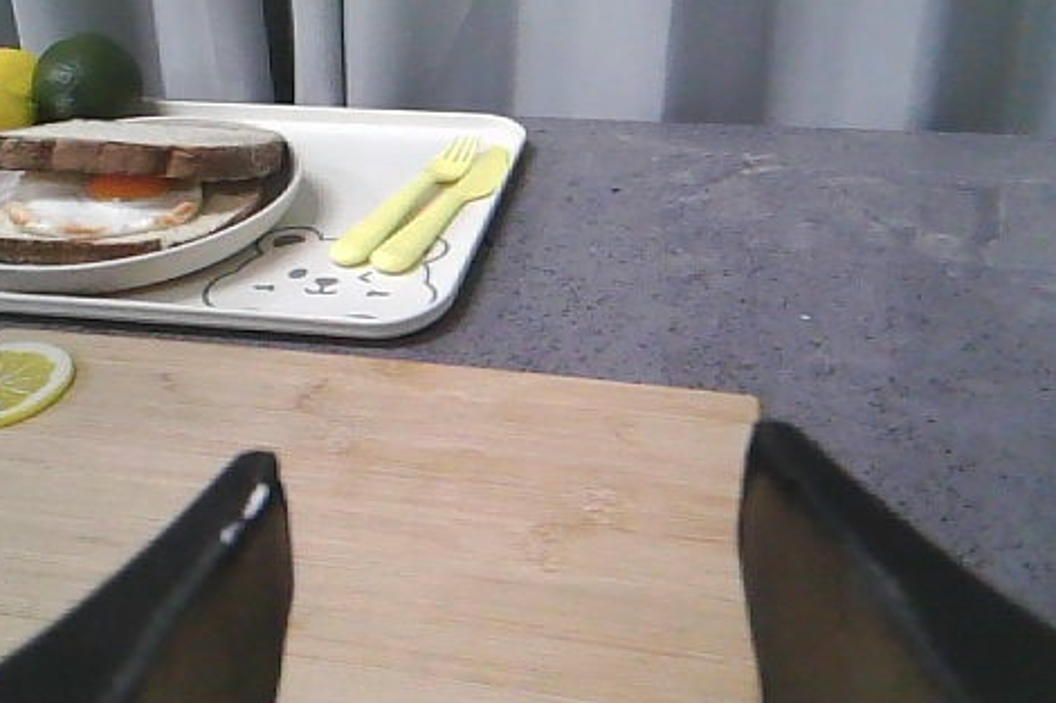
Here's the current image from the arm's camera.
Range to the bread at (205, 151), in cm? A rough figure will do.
57 centimetres
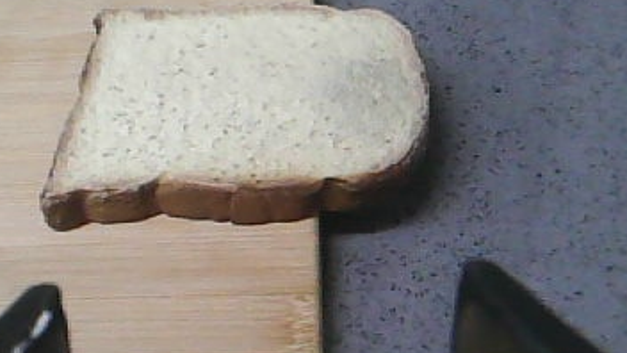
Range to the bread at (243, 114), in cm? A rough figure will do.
33 centimetres
